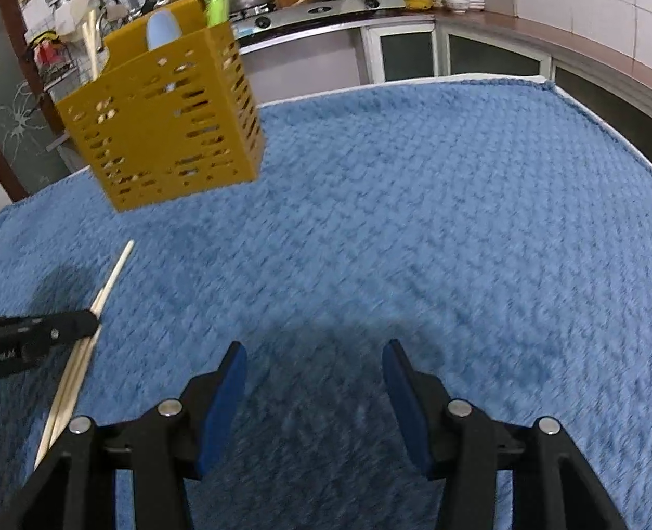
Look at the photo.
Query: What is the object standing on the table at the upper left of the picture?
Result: A slotted plastic utensil basket
Query: what is distance of the pale blue utensil at pixel [164, 27] to the camera
(Unit: cm) No need to be exact. Leave out the unit.
Result: 19
Query: Give me the range from the camera to pixel [194, 234]. (Unit: cm) No need to be exact. Leave out the unit.
Result: 22
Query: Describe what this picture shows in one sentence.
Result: A black gripper's open fingers reach over a table covered in textured blue cloth, with a yellow slotted basket of utensils and some thin wooden sticks held by another black gripper at the left, and kitchen counters behind.
Query: the depth at pixel [296, 498] in cm? No need to be exact. Leave out the unit.
Result: 10
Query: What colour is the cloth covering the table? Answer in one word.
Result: Blue
